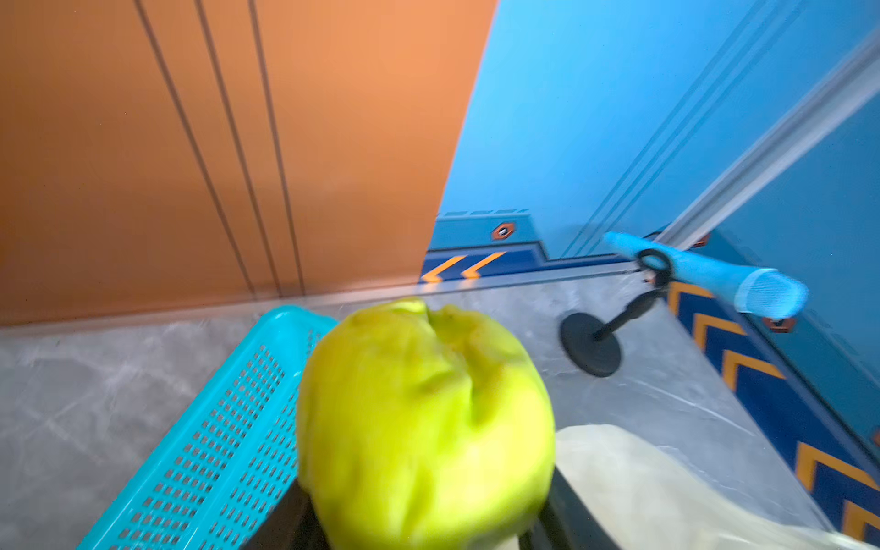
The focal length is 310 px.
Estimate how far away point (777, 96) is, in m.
0.476
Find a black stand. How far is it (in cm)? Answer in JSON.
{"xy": [591, 344], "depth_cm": 56.5}
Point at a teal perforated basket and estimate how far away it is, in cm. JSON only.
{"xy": [218, 472], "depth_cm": 33.6}
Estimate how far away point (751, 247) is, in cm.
61.0
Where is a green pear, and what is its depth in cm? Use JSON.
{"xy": [426, 413], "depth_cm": 5.8}
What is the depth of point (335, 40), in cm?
26.4
